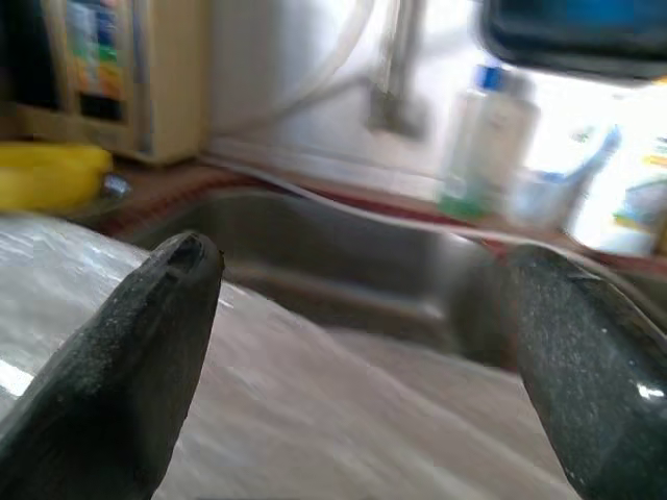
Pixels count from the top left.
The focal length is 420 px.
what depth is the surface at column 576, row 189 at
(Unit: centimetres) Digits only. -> 55.6
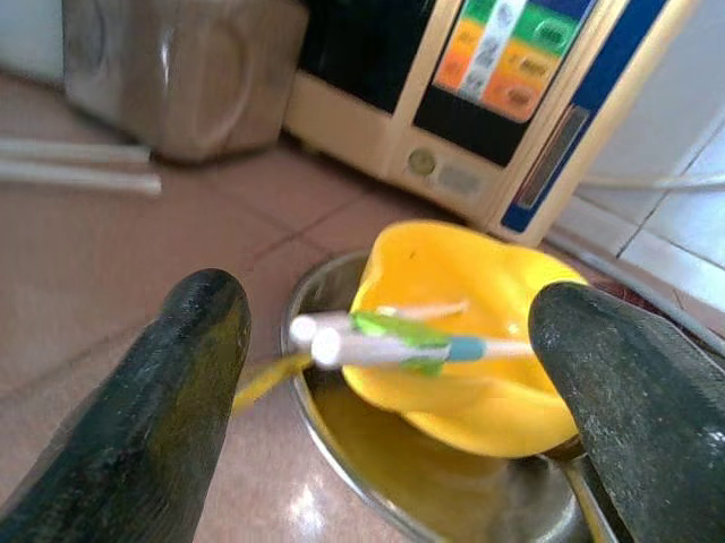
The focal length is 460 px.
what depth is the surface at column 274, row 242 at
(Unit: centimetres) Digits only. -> 26.1
